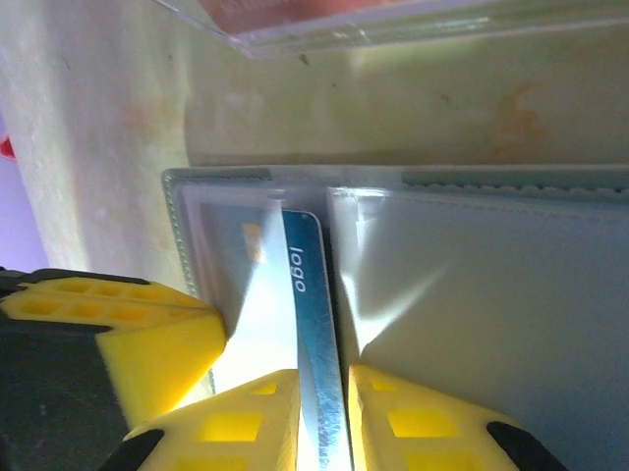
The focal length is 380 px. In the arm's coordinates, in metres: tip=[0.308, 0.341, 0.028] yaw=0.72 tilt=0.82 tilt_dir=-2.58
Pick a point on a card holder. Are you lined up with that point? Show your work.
Card holder: pixel (491, 294)
Going straight down, the gripper lands at: (334, 379)
Offset right in the picture ≈ 0.032 m
Offset up in the picture ≈ 0.032 m
Picture right, in the arm's axes = (cos(yaw), sin(yaw)) = (cos(0.72), sin(0.72)) = (0.752, 0.659)
Picture up, in the arm's axes = (-sin(yaw), cos(yaw)) = (-0.659, 0.752)
Move = offset right · picture right + offset up · picture up = 0.032 · (0.752, 0.659) + 0.032 · (-0.659, 0.752) = (0.003, 0.045) m
Target = tip + move = (0.308, 0.341) + (0.003, 0.045) = (0.311, 0.386) m
Length of the move = √(0.003² + 0.045²) = 0.045 m
Lined up (within 0.02 m)? 0.045 ≥ 0.02, so no
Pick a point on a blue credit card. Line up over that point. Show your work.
Blue credit card: pixel (310, 285)
Going straight down, the gripper lands at: (334, 379)
Offset right in the picture ≈ -0.007 m
Offset up in the picture ≈ 0.024 m
Picture right, in the arm's axes = (cos(yaw), sin(yaw)) = (cos(0.72), sin(0.72)) = (0.752, 0.659)
Picture up, in the arm's axes = (-sin(yaw), cos(yaw)) = (-0.659, 0.752)
Move = offset right · picture right + offset up · picture up = -0.007 · (0.752, 0.659) + 0.024 · (-0.659, 0.752) = (-0.021, 0.013) m
Target = tip + move = (0.308, 0.341) + (-0.021, 0.013) = (0.287, 0.354) m
Length of the move = √((-0.021)² + 0.013²) = 0.025 m
Lined up already (within 0.02 m)? 0.025 ≥ 0.02, so no
